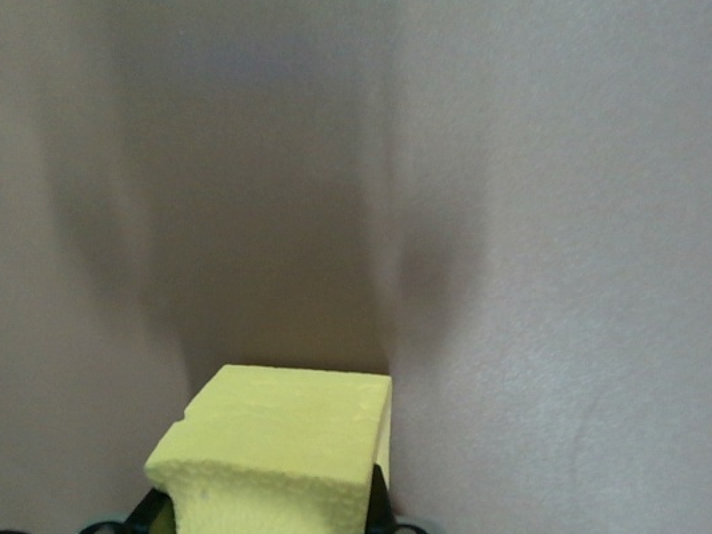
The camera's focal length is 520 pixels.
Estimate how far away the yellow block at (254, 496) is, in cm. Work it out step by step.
Real span: about 5.3 cm
Edge pixels: (170, 496), (367, 496)
Span in the image = 367 - 170 = 197 px
Depth = focal length * real span / span in the image = 520 * 5.3 / 197 = 14.0 cm
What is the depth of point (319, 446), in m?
0.137
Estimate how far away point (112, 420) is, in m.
0.209
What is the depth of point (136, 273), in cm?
18.7
